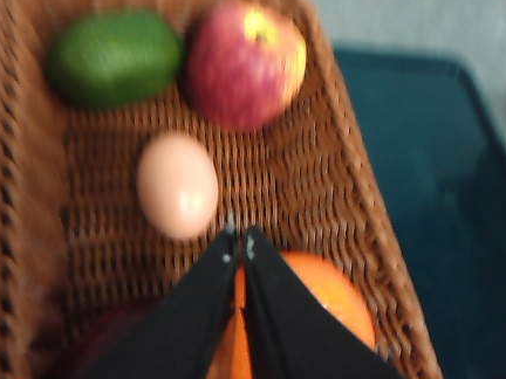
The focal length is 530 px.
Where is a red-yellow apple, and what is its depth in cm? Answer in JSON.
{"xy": [246, 55], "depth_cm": 29.4}
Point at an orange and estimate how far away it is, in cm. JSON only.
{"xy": [332, 289], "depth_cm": 25.0}
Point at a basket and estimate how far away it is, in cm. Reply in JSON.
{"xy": [74, 252], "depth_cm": 27.3}
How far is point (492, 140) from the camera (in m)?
0.452
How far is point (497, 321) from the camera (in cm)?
36.1
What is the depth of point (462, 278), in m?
0.368
